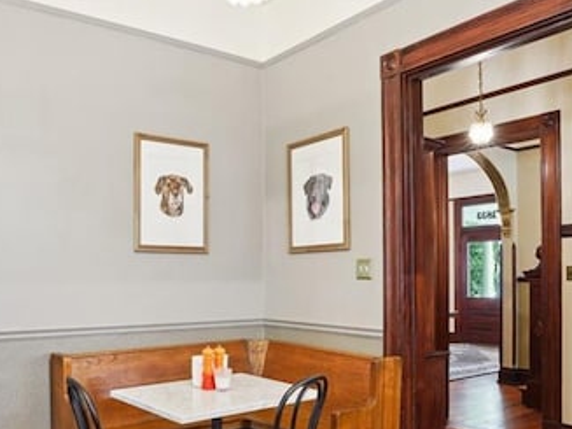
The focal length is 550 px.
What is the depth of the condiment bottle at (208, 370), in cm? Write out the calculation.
Edges: (208, 346), (208, 390)
Actual size ≈ 21.9 cm
Size in pixels = 390 − 346 = 44 px
Depth = focal length × actual size / size in pixels = 550 × 21.9 / 44 = 273.8 cm
